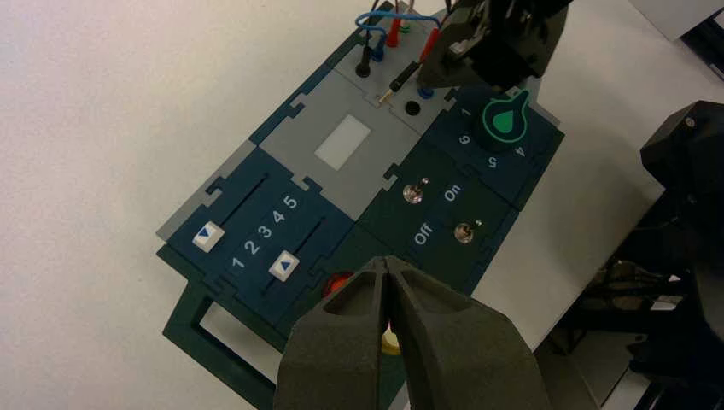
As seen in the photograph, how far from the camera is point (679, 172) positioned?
0.350 m

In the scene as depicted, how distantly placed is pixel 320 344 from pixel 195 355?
0.214 m

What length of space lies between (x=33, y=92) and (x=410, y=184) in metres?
0.377

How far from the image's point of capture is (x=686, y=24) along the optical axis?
0.525 m

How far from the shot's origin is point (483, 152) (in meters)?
0.333

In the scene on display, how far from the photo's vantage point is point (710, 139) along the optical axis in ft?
1.069

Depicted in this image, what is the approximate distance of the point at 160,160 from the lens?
36.4 centimetres

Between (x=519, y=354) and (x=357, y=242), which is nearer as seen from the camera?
(x=519, y=354)

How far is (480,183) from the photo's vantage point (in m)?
0.325

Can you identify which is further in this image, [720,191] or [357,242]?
[720,191]

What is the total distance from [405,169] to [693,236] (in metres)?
0.284

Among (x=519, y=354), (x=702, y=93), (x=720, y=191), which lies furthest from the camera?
(x=702, y=93)

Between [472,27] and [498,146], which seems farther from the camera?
[498,146]

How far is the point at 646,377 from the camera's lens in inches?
16.08

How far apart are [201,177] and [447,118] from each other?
244 mm

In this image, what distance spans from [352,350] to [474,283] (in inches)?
9.75

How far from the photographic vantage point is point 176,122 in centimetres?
37.7

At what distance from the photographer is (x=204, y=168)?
1.213 feet

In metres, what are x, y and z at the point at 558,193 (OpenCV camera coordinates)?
(0.235, -0.016, 0.438)

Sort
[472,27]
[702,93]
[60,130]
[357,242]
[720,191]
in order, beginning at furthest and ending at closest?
[702,93], [60,130], [720,191], [357,242], [472,27]

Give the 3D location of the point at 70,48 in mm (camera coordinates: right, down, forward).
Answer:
(-299, -164, 377)

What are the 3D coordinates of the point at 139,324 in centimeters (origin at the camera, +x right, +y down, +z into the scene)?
(-19.5, 10.4, 32.4)

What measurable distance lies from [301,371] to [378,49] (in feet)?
1.044
